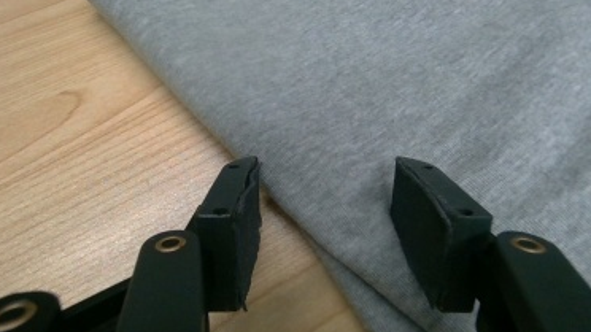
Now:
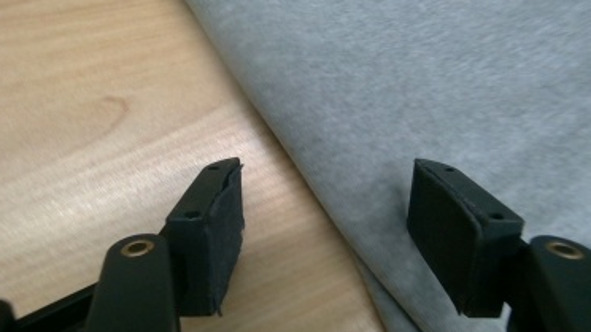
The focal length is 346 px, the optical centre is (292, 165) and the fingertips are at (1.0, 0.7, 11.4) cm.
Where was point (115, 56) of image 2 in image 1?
[68, 57]
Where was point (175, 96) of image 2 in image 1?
[122, 81]
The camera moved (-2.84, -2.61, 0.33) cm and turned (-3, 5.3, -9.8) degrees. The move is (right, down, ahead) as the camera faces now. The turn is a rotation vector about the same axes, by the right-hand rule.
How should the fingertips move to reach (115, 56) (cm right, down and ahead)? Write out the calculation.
Match in image 1: (68, 57)
Lens distortion: small
With the camera's turn undone = (68, 57) rotated by (3, -5.3, 9.8) degrees = (40, -14)
Parallax in x = 40 - 115 = -75 px
Pixels from centre = 40 - 292 = -252 px
Depth = (focal length · move right - pixels from centre · move ahead) / parallax = (346 · (-2.84) - (-252) · 0.33) / (-75) = (-982.64 - (-83.16)) / (-75) = -899.48 / (-75) = 12.0 cm
Right of the camera = (x - centre x) · depth / focal length = (115 - 292) · 12.0 / 346 = -6.1 cm
Down from the camera = (y - centre y) · depth / focal length = (56 - 165) · 12.0 / 346 = -3.8 cm
Offset = (right, down, depth) - fingertips = (-6.1, -3.8, 12.0) - (1.0, 0.7, 11.4) = (-7.1, -4.5, 0.6) cm
Between the fingers? no
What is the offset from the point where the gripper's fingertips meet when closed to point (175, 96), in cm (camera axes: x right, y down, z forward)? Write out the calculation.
Match in image 1: (122, 81)
Lens distortion: small
With the camera's turn undone = (122, 81) rotated by (3, -5.3, 9.8) degrees = (97, 24)
Parallax in x = 97 - 175 = -78 px
Pixels from centre = 97 - 292 = -195 px
Depth = (focal length · move right - pixels from centre · move ahead) / parallax = (346 · (-2.84) - (-195) · 0.33) / (-78) = (-982.64 - (-64.35)) / (-78) = -918.29 / (-78) = 11.8 cm
Right of the camera = (x - centre x) · depth / focal length = (175 - 292) · 11.8 / 346 = -4.0 cm
Down from the camera = (y - centre y) · depth / focal length = (96 - 165) · 11.8 / 346 = -2.4 cm
Offset = (right, down, depth) - fingertips = (-4.0, -2.4, 11.8) - (1.0, 0.7, 11.4) = (-5.0, -3.1, 0.4) cm
Between the fingers? no
